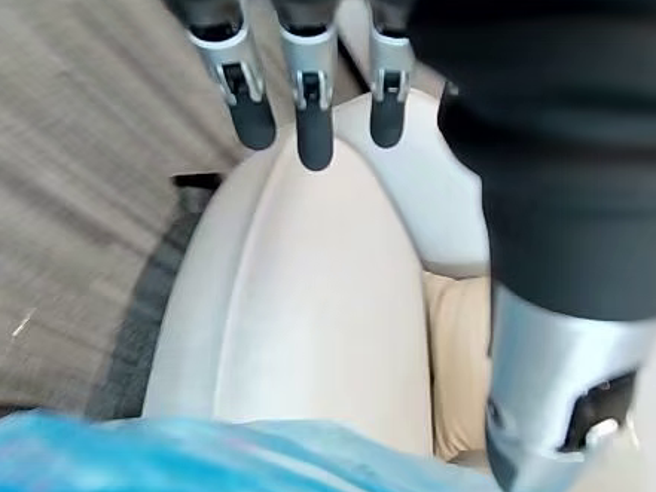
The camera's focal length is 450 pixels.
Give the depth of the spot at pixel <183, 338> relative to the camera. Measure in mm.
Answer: 528
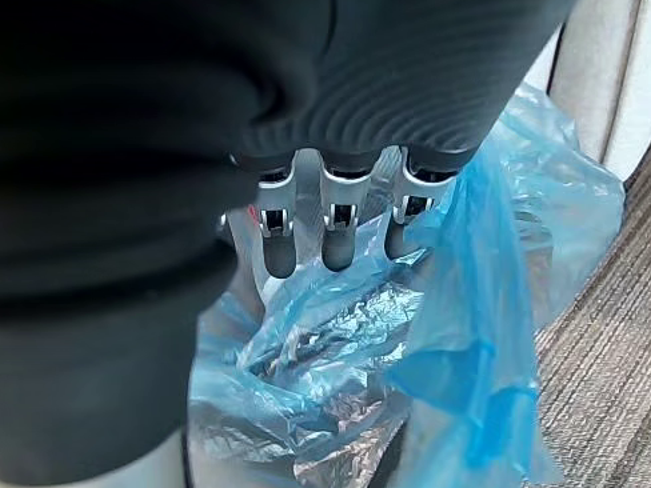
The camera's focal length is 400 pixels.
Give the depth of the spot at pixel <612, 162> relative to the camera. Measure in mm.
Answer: 315
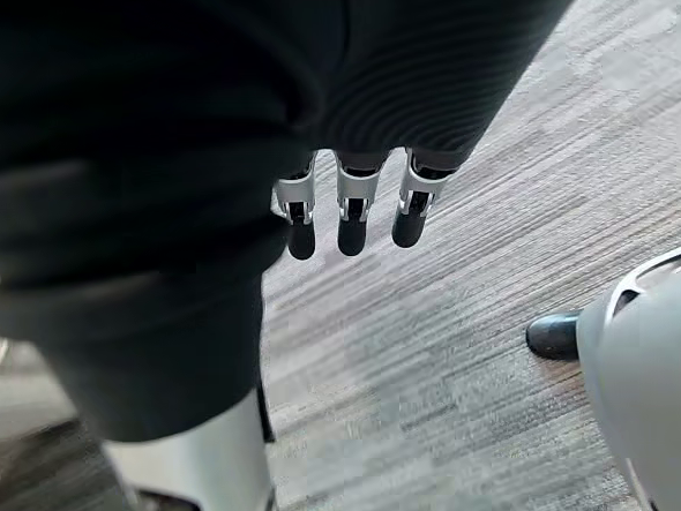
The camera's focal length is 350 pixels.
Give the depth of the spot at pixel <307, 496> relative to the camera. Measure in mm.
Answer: 562
